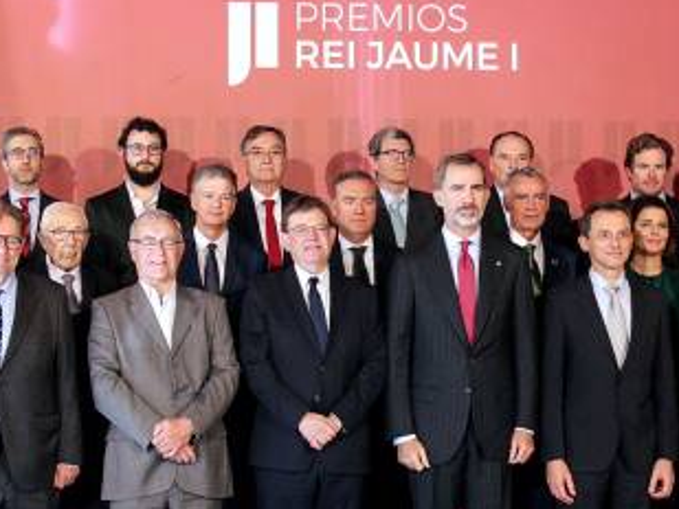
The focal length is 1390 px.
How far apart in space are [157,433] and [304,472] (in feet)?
1.62

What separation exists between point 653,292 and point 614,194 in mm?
1726

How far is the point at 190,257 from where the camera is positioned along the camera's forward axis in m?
4.90

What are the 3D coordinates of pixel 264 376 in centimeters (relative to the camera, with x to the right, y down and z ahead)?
(-24, 39, 449)

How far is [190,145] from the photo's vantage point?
20.3ft

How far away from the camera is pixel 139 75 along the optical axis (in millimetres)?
6198

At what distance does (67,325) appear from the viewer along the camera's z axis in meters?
4.46

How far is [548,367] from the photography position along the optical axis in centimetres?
456

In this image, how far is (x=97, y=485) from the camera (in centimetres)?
482

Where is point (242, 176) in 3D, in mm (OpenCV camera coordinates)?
(-430, -346, 6250)

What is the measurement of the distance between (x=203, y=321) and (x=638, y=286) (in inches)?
56.9

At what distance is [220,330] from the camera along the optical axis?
4.52 m

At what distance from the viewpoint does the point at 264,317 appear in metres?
4.54

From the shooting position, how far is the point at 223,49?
20.4 feet

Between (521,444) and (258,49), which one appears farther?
(258,49)

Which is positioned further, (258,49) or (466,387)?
(258,49)

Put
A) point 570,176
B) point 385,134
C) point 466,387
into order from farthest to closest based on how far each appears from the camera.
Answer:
1. point 570,176
2. point 385,134
3. point 466,387

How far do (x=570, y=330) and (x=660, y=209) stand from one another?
61 centimetres

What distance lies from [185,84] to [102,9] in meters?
0.49

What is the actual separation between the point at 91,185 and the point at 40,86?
0.48m

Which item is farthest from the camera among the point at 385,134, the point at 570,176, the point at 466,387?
the point at 570,176

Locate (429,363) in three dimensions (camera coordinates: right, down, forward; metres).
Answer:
(0.29, 0.35, 4.47)

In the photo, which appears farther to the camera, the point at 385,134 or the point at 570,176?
the point at 570,176
